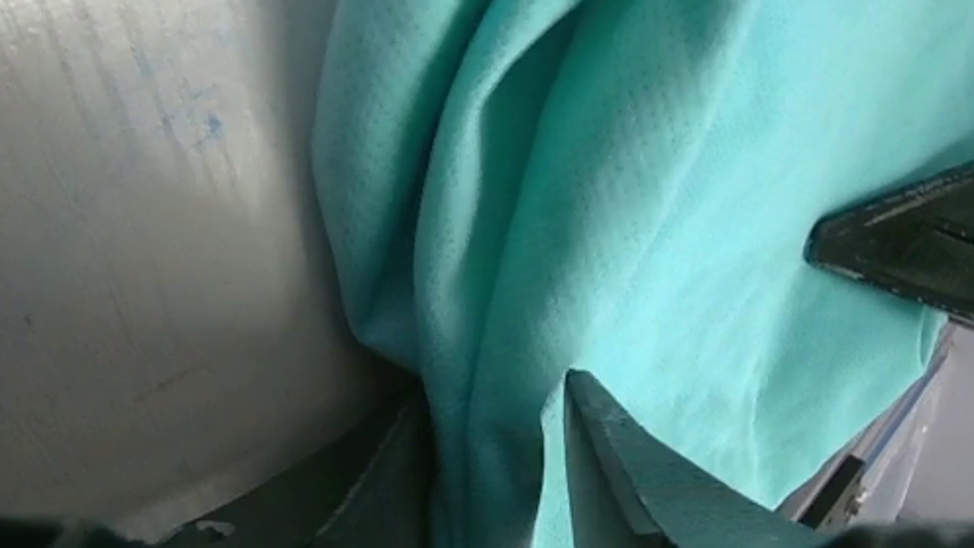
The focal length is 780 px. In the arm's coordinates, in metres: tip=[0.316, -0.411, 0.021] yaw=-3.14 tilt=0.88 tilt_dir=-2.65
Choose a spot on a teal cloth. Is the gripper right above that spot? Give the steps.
Teal cloth: pixel (631, 50)
Going straight down, the gripper lands at: (483, 393)
Offset right in the image ≈ 0.016 m
Offset up in the image ≈ 0.065 m
Image right, in the arm's axes = (cos(yaw), sin(yaw)) = (cos(-3.14), sin(-3.14)) = (-1.000, -0.002)
Image up, in the arm's axes = (-sin(yaw), cos(yaw)) = (0.002, -1.000)
Move = offset right * image right + offset up * image up = 0.016 * (-1.000, -0.002) + 0.065 * (0.002, -1.000) = (-0.016, -0.065) m
Goal = tip + move = (0.316, -0.411) + (-0.016, -0.065) = (0.300, -0.476) m
Length of the move = sqrt((-0.016)^2 + (-0.065)^2) = 0.067 m
Lined up (within 0.02 m)? 0.067 >= 0.02, so no
